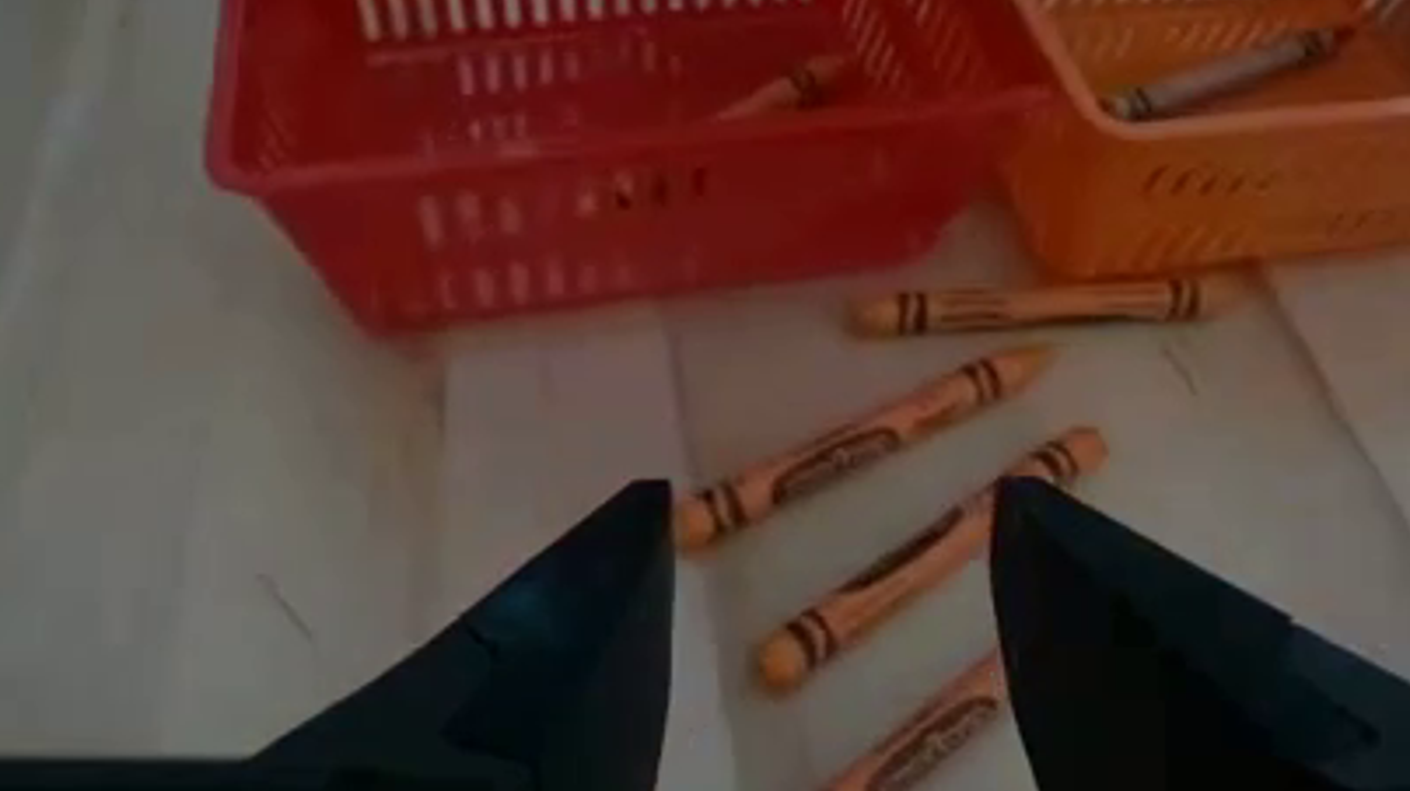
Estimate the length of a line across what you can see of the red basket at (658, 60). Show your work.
Real size ≈ 15.2 cm
Endpoints: (214, 86), (1035, 39)
Size in pixels = √((1035 − 214)² + (86 − 39)²) = 822 px
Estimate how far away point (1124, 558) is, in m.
0.085
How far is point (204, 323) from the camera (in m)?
0.235
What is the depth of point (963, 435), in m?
0.229
